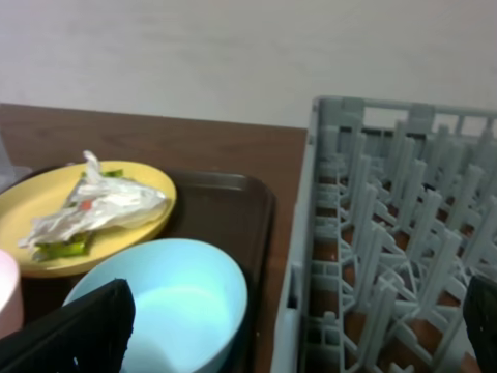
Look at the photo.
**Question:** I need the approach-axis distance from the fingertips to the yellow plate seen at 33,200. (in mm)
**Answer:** Around 255 mm

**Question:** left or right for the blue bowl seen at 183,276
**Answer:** Left

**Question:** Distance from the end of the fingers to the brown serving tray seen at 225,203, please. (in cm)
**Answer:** Around 31.6 cm

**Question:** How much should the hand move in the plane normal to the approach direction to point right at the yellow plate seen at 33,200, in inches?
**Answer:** Left by 11.4 in; down by 3.8 in

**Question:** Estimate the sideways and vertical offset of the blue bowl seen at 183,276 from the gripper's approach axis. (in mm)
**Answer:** Left by 90 mm; down by 111 mm

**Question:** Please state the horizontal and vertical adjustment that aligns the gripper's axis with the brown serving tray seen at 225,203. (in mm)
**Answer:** Left by 81 mm; down by 115 mm

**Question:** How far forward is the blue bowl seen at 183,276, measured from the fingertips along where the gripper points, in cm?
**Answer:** Around 14.7 cm

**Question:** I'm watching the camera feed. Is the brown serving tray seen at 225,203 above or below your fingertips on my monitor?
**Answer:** Above

